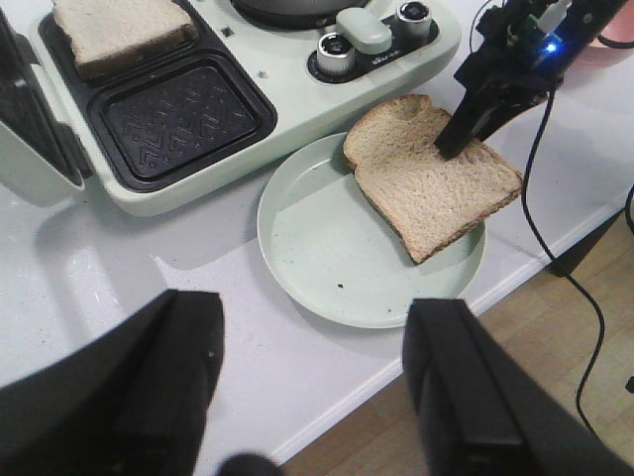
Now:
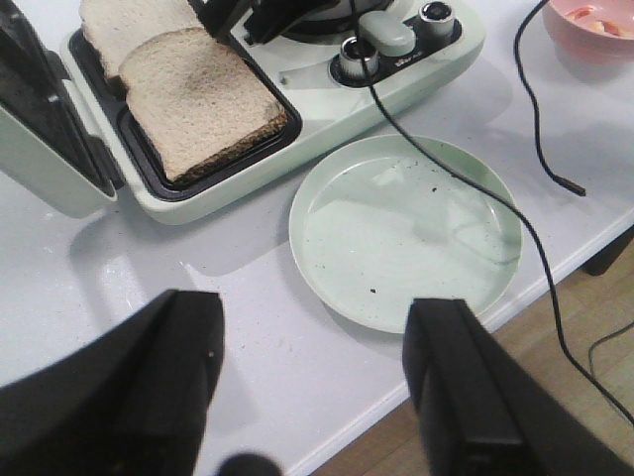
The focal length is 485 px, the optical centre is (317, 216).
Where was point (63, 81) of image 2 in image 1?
[32, 66]
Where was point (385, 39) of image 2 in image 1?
[362, 36]
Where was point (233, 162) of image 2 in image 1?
[206, 154]
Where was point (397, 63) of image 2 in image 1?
[374, 61]
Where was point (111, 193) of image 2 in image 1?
[79, 183]
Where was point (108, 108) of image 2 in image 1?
[78, 95]
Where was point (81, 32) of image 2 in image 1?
[52, 16]
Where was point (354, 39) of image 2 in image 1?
[331, 35]
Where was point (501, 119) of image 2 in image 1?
hidden
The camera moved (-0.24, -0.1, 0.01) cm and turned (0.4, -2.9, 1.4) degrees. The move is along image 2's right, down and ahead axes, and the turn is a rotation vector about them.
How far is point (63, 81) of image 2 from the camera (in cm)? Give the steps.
Same point in image 1: (32, 66)
Lens distortion: small
With the camera's turn undone = (32, 66) rotated by (-0.4, 2.9, -1.4) degrees = (61, 80)
Parallax in x = 61 - 63 = -2 px, too small to triangulate
Depth ≈ 41.6 cm
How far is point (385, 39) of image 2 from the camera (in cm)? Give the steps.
Same point in image 1: (362, 36)
Lens distortion: small
With the camera's turn undone = (362, 36) rotated by (-0.4, 2.9, -1.4) degrees = (382, 37)
Parallax in x = 382 - 385 = -3 px, too small to triangulate
Depth ≈ 39.1 cm
